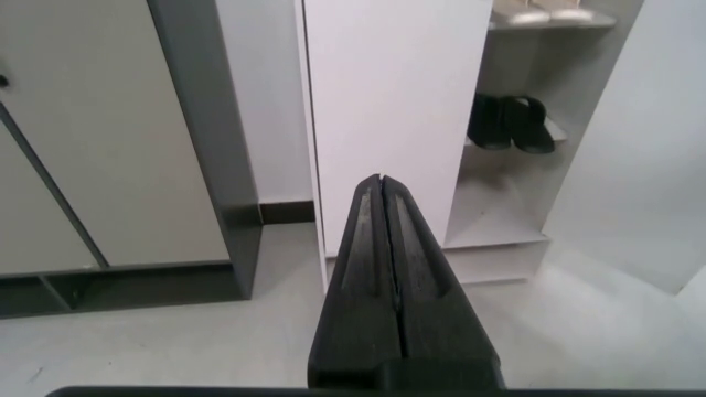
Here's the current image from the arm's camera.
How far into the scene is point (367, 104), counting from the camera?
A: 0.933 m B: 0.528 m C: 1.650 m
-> B
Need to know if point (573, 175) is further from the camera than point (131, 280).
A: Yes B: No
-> B
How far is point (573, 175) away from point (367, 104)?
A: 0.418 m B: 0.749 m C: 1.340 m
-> A
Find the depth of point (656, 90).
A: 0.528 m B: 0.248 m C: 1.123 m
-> A
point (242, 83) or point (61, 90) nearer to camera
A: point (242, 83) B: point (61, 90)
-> B
